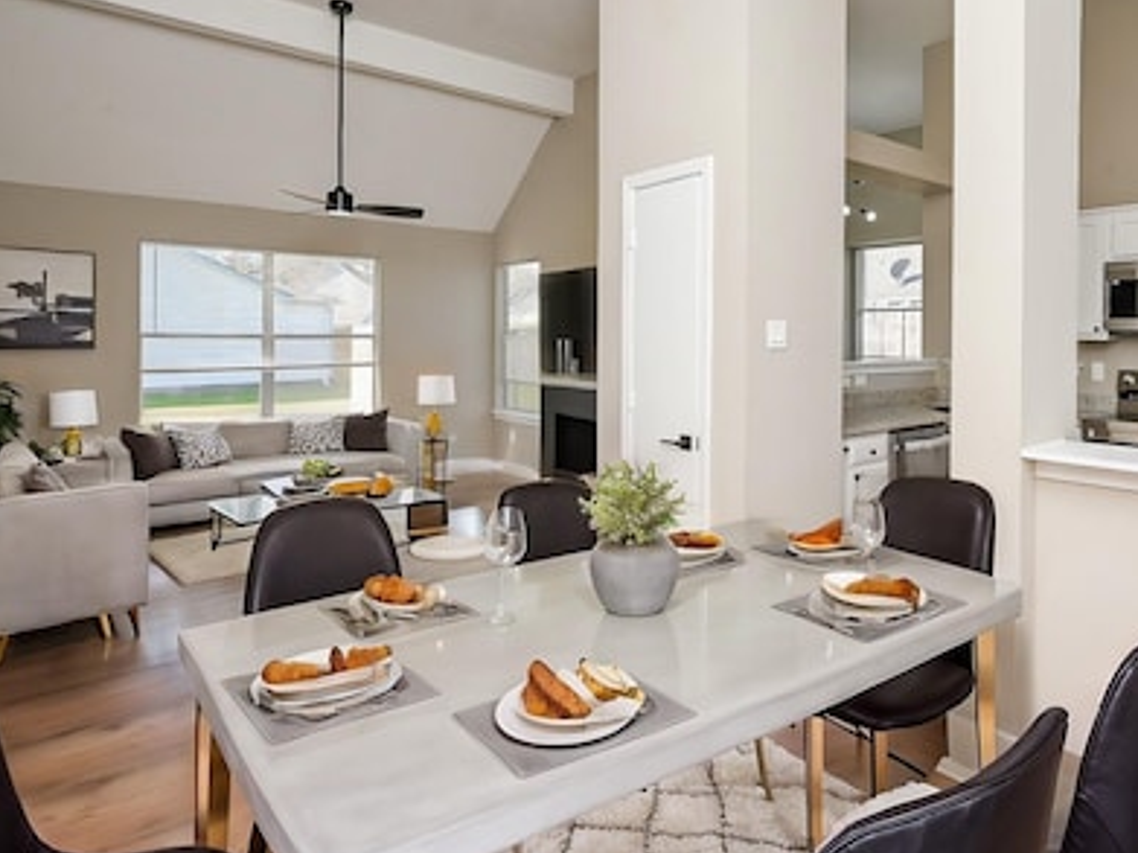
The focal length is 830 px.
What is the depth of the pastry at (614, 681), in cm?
132.6
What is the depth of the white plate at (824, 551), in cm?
215.8
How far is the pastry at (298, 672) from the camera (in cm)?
133.7
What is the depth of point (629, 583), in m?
1.73
